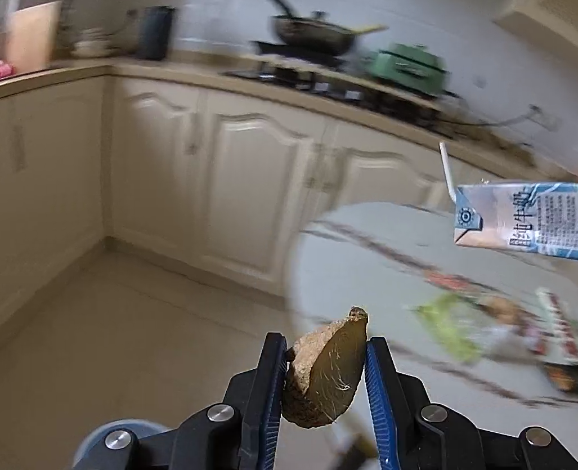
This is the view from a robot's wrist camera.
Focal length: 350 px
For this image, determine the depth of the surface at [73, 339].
About 969 millimeters

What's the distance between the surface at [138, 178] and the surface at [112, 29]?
About 924 millimeters

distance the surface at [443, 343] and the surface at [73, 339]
About 1104 millimeters

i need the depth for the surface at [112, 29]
About 1426 millimeters

